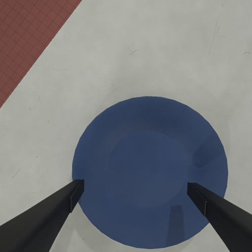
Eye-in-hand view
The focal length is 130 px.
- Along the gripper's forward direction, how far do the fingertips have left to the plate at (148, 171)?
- About 0.8 in.
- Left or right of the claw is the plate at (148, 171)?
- Confirmed: right.
